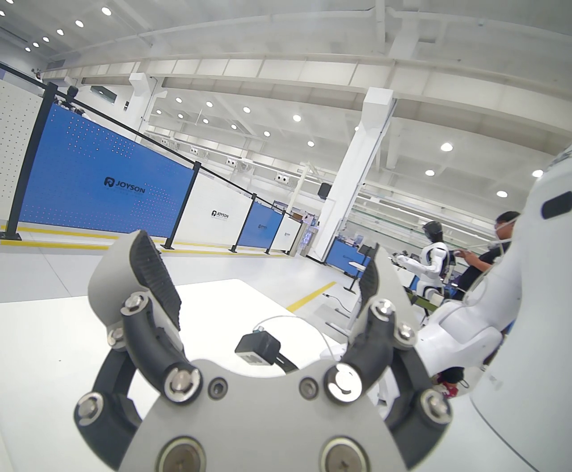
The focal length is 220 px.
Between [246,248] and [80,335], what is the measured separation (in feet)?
13.853

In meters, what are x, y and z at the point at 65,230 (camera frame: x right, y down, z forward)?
(-1.771, -0.070, 1.749)

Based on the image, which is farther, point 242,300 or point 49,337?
point 242,300

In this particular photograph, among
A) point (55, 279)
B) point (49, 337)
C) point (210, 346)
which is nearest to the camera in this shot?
point (49, 337)

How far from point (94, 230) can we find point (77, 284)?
81.9 centimetres

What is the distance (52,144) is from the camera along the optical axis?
4.764 feet

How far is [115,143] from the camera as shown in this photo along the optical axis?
1813mm

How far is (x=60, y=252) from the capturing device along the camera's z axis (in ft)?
5.115

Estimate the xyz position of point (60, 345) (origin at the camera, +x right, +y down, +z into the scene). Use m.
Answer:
(-0.341, 0.174, 0.320)

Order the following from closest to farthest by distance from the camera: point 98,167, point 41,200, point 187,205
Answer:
1. point 41,200
2. point 98,167
3. point 187,205

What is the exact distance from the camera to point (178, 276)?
6.918 ft

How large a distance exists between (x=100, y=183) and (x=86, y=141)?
36.5cm

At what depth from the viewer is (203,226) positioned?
10.449 feet

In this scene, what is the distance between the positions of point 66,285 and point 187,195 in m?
1.652

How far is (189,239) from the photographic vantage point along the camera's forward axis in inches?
120.49

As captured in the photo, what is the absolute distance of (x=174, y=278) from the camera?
2.041 m

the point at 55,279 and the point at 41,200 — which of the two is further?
the point at 41,200

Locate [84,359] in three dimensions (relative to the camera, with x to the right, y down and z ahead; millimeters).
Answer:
(-297, 193, 319)

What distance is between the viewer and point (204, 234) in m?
3.275

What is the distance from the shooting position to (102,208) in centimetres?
193.9

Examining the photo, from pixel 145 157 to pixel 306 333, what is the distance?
7.316 ft

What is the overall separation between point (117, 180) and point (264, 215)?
282.7 centimetres
